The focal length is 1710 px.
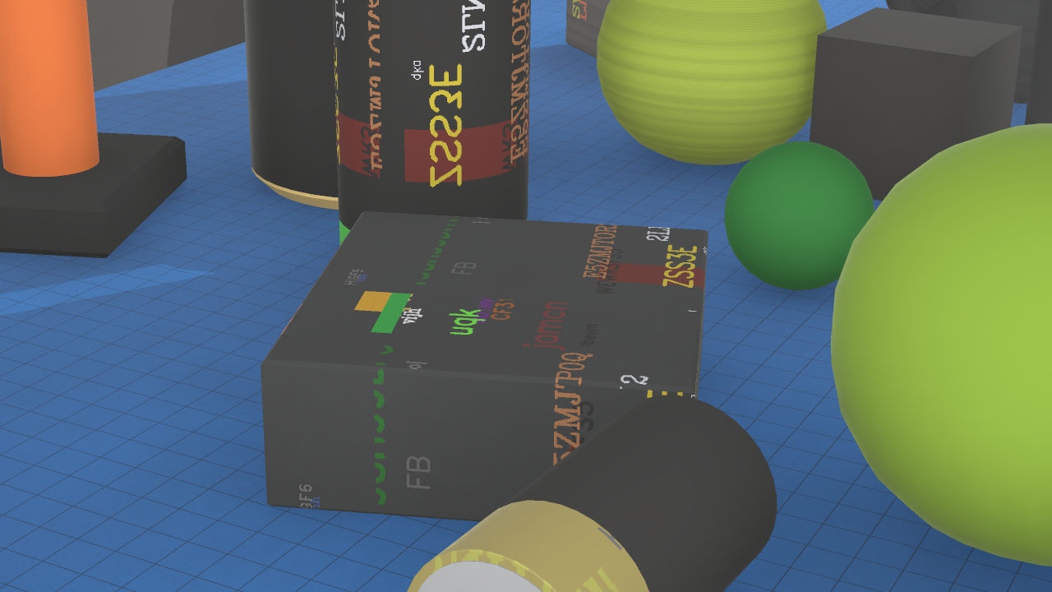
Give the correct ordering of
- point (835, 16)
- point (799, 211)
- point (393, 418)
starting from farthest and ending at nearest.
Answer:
point (835, 16), point (799, 211), point (393, 418)

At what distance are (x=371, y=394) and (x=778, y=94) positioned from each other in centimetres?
21.9

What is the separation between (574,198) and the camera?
484mm

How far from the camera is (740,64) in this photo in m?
0.477

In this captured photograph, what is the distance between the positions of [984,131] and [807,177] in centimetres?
10.5

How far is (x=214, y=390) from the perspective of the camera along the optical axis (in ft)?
1.187

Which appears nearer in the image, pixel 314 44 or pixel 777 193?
pixel 777 193

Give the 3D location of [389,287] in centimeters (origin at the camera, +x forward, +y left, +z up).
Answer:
(33.7, 2.7, 0.2)

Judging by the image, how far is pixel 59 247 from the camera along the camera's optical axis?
1.419 feet

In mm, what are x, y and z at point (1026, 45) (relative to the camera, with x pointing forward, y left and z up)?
(578, -169, 85)

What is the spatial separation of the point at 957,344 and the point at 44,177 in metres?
0.267

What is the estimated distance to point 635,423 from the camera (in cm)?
27.5

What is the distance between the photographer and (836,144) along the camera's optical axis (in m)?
0.487

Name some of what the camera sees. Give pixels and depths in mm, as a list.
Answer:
- ball (796, 214): 398 mm

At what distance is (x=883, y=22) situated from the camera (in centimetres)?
49.6

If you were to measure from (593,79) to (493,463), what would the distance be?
32.2cm

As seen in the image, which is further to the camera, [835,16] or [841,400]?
[835,16]

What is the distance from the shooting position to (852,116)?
48.2 cm
